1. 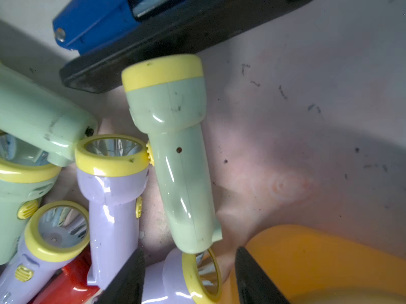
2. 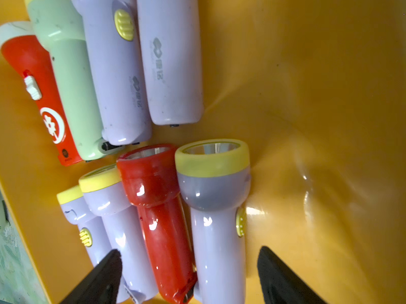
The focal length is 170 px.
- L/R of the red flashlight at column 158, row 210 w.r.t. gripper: left
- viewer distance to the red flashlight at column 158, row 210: 12 cm
